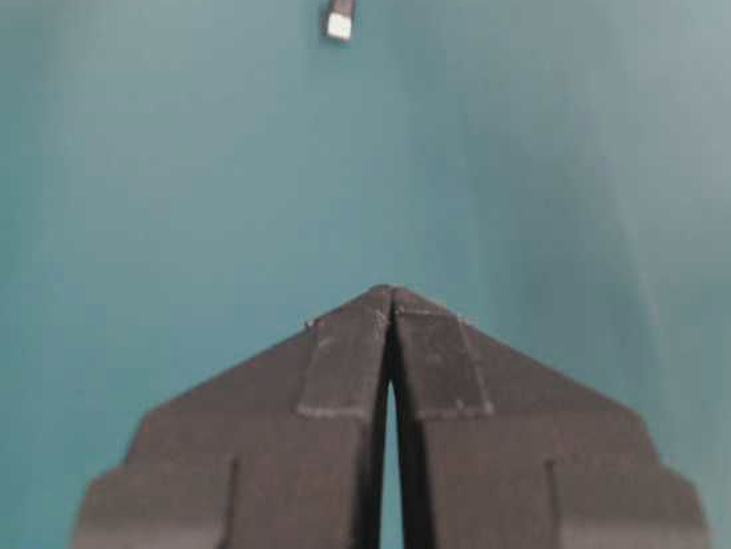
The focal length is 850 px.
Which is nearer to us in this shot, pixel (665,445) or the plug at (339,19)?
pixel (665,445)

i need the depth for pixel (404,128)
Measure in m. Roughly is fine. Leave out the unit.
0.44

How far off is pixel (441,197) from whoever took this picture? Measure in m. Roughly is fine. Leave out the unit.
0.42

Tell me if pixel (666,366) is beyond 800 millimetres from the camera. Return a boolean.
False

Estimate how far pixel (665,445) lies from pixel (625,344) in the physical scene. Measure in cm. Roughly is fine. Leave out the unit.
5

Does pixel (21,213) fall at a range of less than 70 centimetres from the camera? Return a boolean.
True

